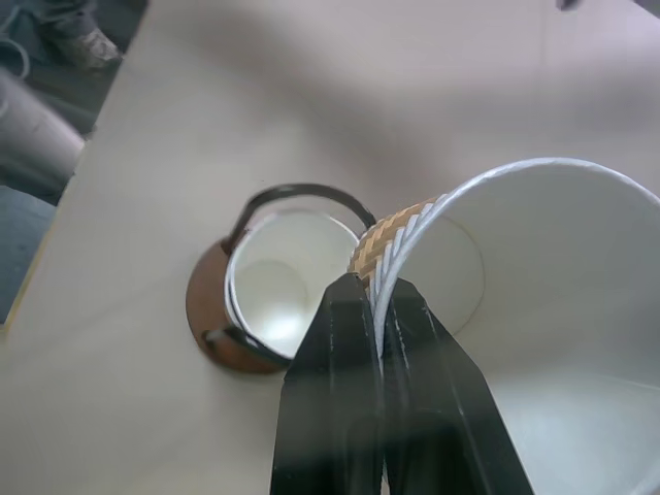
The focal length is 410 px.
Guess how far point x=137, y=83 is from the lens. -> 0.30 m
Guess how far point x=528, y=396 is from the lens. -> 0.12 m
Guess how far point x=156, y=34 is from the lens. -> 0.32 m
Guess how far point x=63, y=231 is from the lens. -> 0.27 m
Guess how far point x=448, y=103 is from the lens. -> 0.41 m
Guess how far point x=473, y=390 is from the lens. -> 0.06 m
